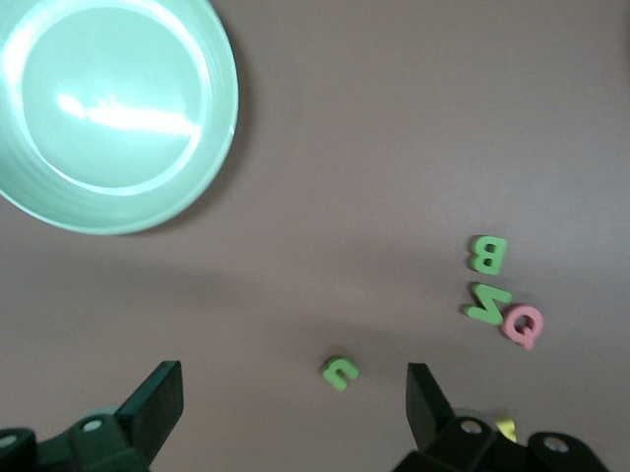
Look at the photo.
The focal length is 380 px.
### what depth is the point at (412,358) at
32.9 cm

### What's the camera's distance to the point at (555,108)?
30.8 cm

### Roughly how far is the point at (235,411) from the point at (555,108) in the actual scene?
36.8 cm

